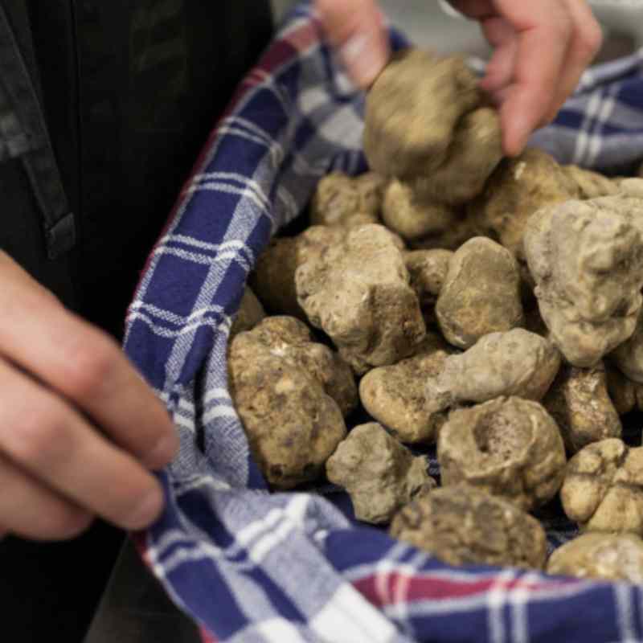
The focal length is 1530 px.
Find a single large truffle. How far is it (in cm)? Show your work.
Pixel: (289, 398)
Edge pixels: (272, 317), (305, 481)
Size in the image = √((305 - 272)² + (481 - 317)²) = 167 px
Real size ≈ 4.5 cm
Depth = focal length · real size / size in the image = 1530 · 4.5 / 167 = 41.2 cm
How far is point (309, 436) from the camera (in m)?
0.41
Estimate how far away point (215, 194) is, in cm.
46.0
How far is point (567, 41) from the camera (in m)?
0.45
